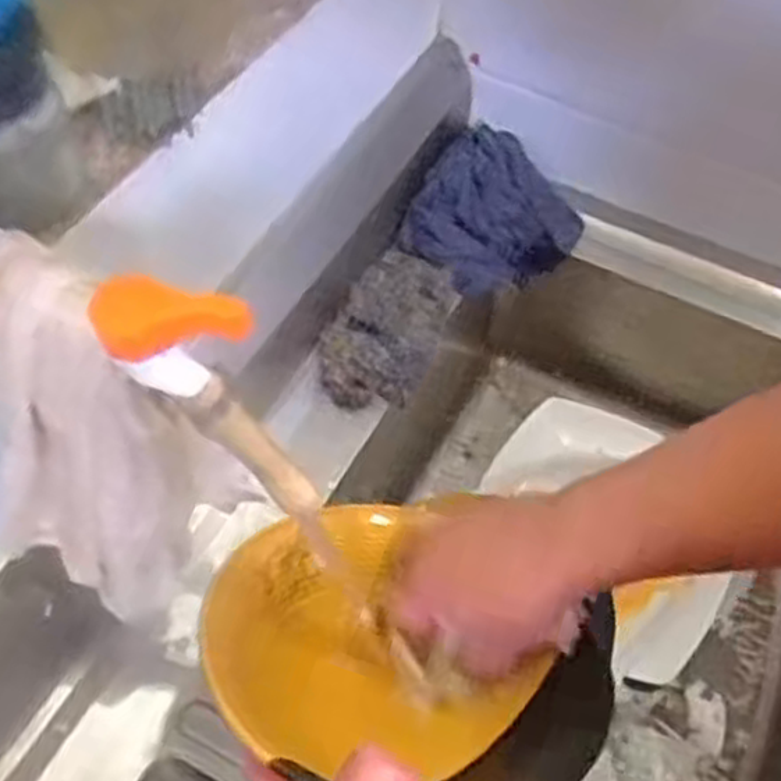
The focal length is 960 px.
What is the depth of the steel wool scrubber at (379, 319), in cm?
84.6
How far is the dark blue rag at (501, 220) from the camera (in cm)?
91.9
